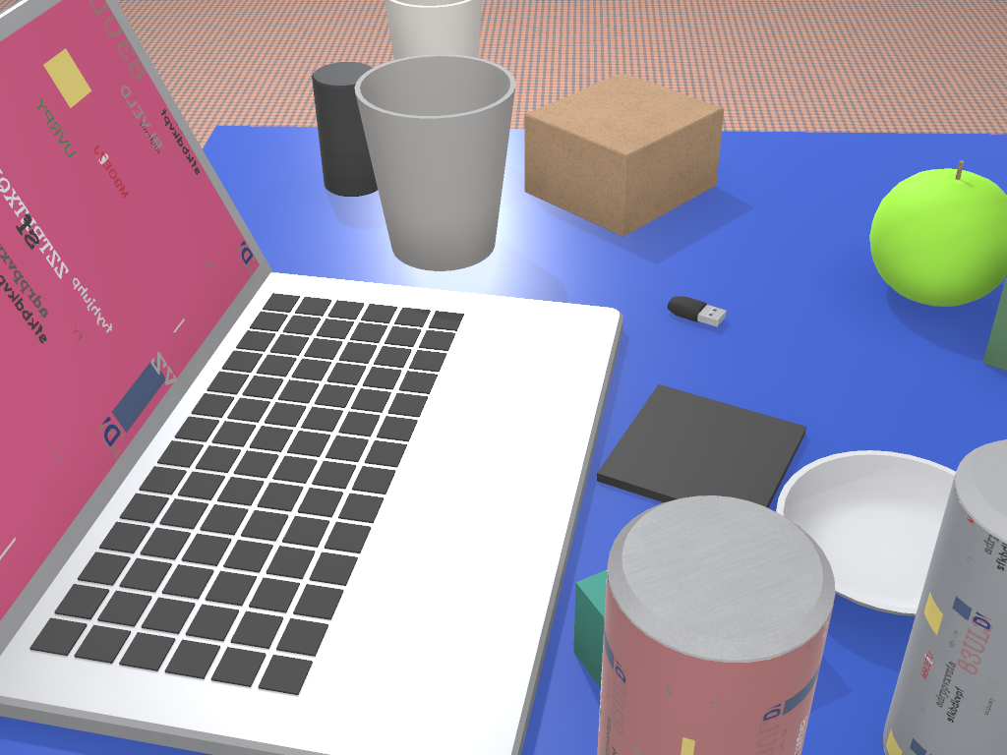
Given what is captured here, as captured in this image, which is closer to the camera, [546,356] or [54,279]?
[54,279]

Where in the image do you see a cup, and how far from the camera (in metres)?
(439,154), 0.658 metres

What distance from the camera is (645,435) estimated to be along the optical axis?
0.579 metres

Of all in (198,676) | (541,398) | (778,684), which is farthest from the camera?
(541,398)

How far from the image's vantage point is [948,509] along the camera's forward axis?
36.8 centimetres

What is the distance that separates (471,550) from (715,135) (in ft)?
1.242

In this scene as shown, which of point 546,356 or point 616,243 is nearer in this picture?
point 546,356

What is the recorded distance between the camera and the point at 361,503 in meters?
0.532

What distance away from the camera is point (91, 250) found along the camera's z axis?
1.834 ft

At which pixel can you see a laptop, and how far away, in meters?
(257, 449), 0.564 meters

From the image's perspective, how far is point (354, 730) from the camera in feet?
1.427

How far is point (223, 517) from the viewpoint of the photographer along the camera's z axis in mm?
526

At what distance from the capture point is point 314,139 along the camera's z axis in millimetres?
864

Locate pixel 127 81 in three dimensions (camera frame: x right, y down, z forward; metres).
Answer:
(-0.192, -0.151, 0.608)

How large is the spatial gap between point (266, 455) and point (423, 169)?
197 mm

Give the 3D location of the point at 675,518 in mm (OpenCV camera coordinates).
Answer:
(52, 43, 363)

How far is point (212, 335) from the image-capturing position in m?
0.631

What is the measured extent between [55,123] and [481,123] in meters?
0.221

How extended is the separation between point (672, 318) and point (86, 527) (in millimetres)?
330
